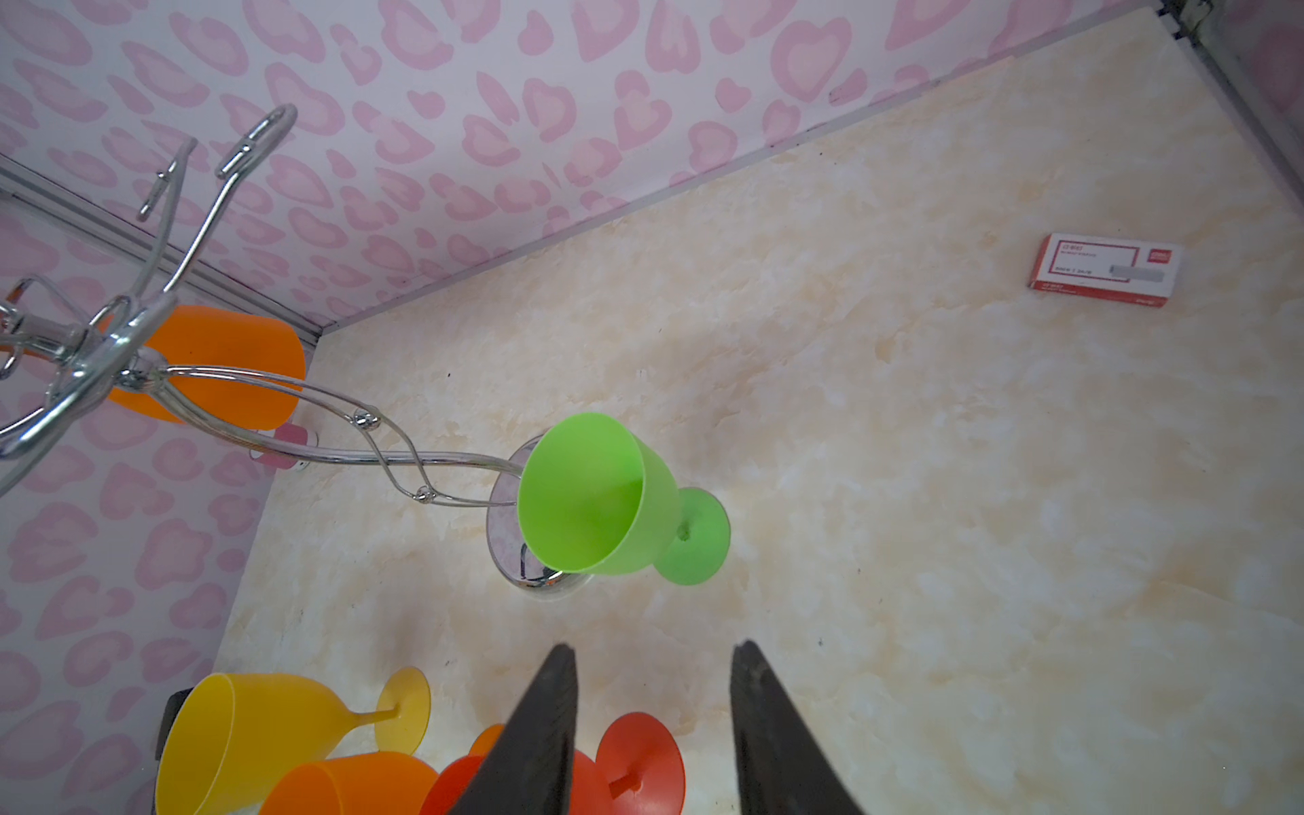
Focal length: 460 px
**Tell me how wide the red-and-white box is. Use centimeters.**
It measures about 4.3 centimeters.

**Give the depth of the red-and-white box relative to the camera. Use centimeters.**
30.6 centimeters from the camera.

